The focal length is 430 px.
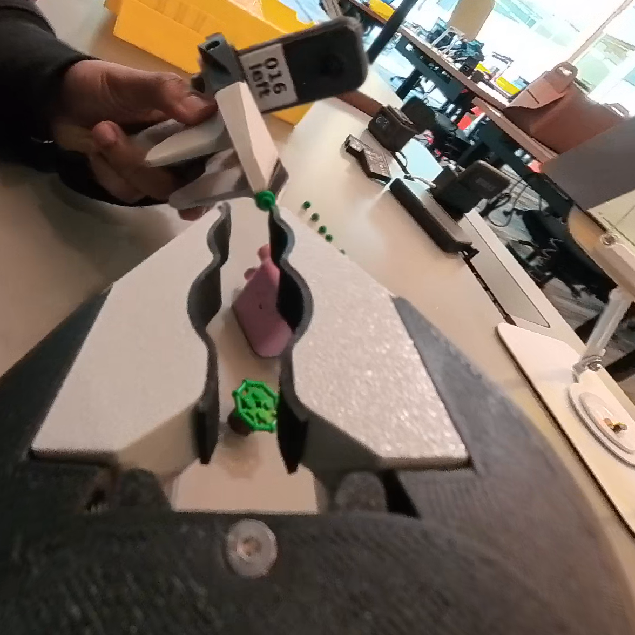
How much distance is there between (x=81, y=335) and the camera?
79mm

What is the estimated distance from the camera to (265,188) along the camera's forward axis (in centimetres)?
15.8

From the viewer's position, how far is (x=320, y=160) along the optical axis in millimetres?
558

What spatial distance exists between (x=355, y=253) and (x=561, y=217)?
1.889m

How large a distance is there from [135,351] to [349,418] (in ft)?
0.129

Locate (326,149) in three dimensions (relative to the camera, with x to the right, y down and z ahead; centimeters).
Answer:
(0.9, -24.5, 60.2)

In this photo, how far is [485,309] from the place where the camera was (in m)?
0.545

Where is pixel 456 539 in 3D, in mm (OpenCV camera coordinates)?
(15, 25, 59)

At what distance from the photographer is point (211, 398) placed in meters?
0.074

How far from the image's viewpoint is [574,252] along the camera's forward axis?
1.861 metres

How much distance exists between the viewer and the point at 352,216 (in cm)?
50.4

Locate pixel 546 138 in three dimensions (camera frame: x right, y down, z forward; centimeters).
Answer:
(109.5, -90.5, 221.3)

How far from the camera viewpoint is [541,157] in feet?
6.477

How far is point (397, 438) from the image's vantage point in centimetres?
7.2
